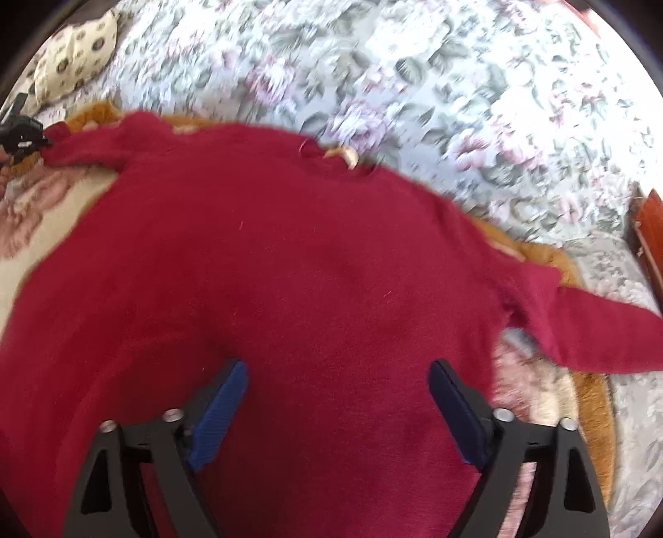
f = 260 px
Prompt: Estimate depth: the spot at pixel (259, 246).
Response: 6.5 inches.

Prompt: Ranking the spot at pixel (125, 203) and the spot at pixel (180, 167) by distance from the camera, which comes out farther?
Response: The spot at pixel (180, 167).

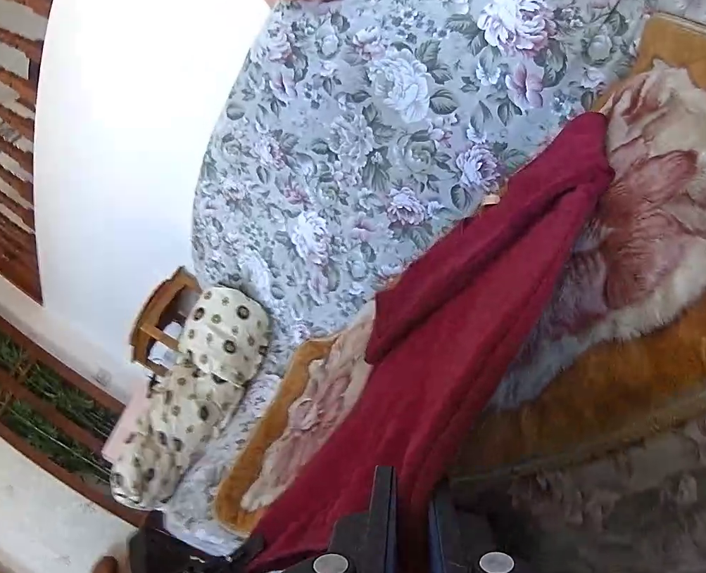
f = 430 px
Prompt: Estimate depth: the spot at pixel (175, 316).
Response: 61.2 inches.

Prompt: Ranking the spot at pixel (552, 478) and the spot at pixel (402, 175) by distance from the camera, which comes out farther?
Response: The spot at pixel (402, 175).

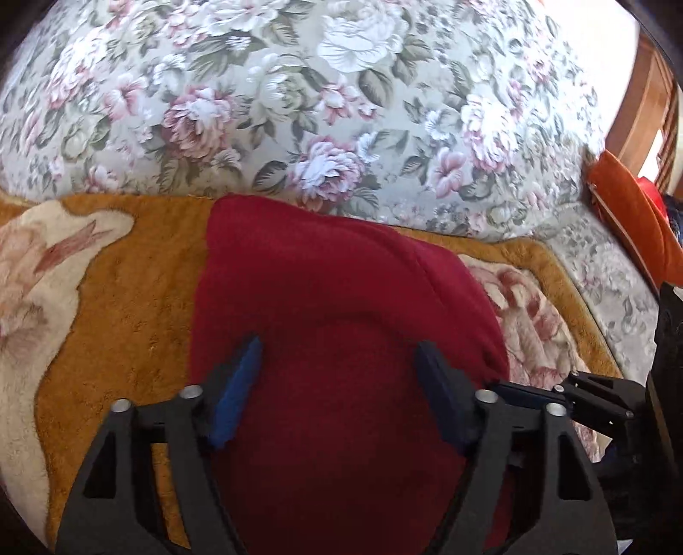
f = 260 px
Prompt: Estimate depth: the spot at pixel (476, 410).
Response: 2.7 inches.

